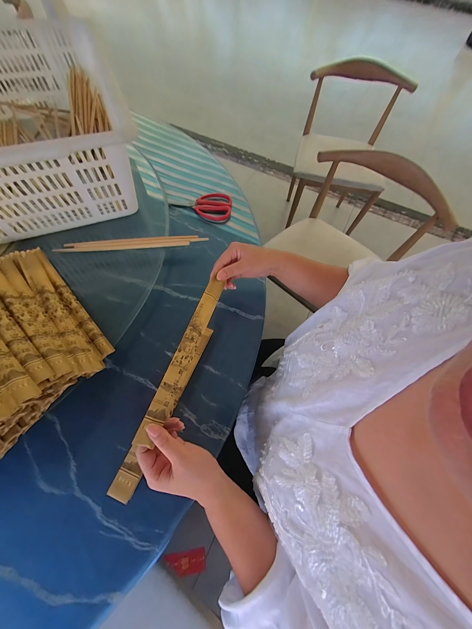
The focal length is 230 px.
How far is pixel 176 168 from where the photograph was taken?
1.021 metres

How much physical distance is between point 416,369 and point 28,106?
1039mm

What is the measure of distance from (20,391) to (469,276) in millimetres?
468

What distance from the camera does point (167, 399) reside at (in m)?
0.302

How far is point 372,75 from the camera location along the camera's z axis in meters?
1.090

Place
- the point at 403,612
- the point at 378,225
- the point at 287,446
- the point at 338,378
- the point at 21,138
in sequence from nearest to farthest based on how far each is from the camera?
the point at 403,612 < the point at 338,378 < the point at 287,446 < the point at 21,138 < the point at 378,225

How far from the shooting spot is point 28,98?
625 millimetres

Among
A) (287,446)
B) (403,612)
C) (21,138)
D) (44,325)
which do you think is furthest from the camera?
(21,138)

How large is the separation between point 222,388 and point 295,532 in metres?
0.202

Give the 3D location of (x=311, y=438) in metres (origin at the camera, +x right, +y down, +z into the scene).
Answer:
(0.084, 0.137, 0.257)

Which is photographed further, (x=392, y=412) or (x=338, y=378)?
(x=338, y=378)

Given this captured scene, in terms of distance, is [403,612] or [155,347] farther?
[155,347]

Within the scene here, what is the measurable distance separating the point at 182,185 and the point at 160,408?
97.2 centimetres

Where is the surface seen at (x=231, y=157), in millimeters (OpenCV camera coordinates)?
(-44, -1435, 2124)

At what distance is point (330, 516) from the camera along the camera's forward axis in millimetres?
202

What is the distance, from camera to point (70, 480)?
32.4 centimetres

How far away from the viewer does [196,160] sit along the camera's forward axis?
1.058m

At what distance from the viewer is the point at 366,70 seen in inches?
43.68

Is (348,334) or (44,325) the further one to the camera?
(44,325)

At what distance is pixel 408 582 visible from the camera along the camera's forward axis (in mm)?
148

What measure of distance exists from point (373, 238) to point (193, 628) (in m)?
2.039

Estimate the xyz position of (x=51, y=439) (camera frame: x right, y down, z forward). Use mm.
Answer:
(-278, 187, 349)

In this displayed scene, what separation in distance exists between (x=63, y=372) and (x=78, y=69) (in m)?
0.799
